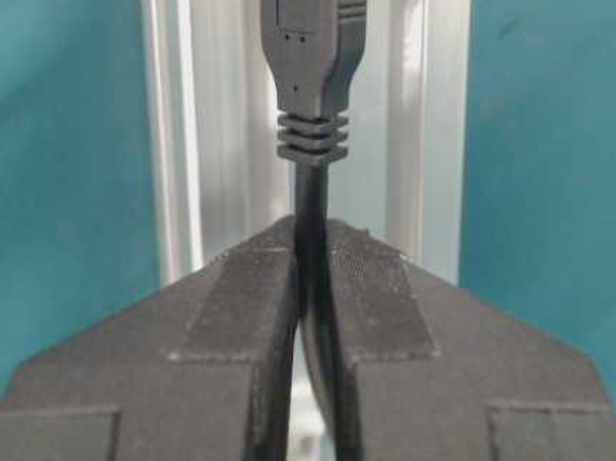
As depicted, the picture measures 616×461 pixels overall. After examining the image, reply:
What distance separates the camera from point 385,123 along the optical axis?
0.18m

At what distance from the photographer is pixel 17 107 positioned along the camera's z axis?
180 millimetres

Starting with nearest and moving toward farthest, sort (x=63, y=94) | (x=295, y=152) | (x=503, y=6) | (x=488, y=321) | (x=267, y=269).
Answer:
(x=488, y=321), (x=267, y=269), (x=295, y=152), (x=63, y=94), (x=503, y=6)

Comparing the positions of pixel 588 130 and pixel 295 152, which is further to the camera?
pixel 588 130

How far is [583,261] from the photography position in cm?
25.3

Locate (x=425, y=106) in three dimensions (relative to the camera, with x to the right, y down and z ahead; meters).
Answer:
(0.023, -0.024, 0.182)

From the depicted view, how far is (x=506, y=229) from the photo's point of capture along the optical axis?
239mm

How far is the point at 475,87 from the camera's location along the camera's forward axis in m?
0.22

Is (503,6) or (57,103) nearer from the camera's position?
(57,103)

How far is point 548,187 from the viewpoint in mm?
240

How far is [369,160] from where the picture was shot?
18.4 cm

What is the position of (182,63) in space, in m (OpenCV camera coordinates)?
(-0.022, -0.029, 0.161)

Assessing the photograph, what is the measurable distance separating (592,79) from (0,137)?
0.469 feet

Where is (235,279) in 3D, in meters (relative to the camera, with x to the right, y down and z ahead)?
(-0.009, 0.006, 0.117)

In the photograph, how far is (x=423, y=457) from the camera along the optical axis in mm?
73

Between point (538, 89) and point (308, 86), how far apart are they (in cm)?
10.1

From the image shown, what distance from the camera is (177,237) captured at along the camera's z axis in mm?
195

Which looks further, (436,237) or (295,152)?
(436,237)

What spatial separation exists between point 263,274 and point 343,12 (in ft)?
0.14

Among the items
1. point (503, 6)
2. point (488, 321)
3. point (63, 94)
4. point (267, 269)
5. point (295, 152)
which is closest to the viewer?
point (488, 321)

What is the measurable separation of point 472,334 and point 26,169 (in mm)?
118

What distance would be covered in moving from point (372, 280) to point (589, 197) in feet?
0.48
